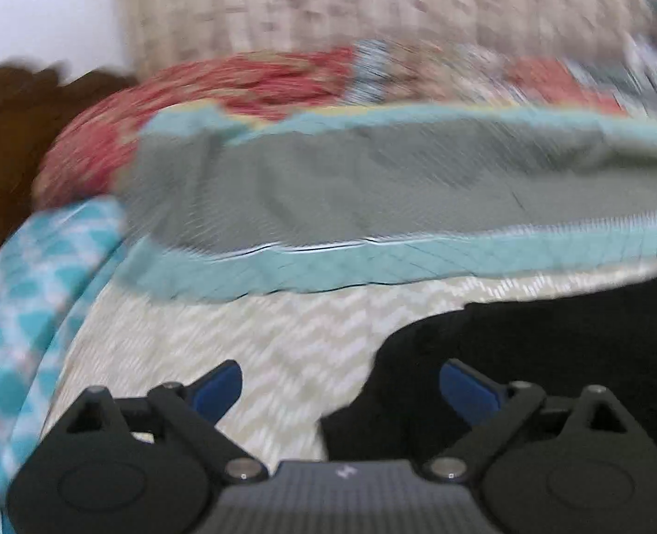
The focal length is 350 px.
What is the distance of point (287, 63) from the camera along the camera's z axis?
0.855 m

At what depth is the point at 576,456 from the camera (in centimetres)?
4.9

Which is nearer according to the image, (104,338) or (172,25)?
(104,338)

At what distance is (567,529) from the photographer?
0.032m

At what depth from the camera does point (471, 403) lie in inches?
4.12

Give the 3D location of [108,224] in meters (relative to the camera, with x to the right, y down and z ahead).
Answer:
(-0.371, -0.075, 0.494)

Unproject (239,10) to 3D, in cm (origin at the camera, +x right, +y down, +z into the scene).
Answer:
(-32.9, -91.3, 95.1)

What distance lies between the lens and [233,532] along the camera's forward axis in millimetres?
40

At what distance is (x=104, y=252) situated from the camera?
0.461m

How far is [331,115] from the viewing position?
59.3cm

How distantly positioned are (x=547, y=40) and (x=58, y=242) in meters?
1.600

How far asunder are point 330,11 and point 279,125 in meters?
0.696

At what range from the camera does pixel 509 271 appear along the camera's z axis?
1.139ft

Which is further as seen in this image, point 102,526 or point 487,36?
point 487,36

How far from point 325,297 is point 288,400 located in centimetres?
13.1

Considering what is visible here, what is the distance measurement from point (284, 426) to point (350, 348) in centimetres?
9.3

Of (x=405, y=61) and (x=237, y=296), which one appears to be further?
(x=405, y=61)

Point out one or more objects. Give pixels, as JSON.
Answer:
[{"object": "fabric", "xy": [546, 351]}]
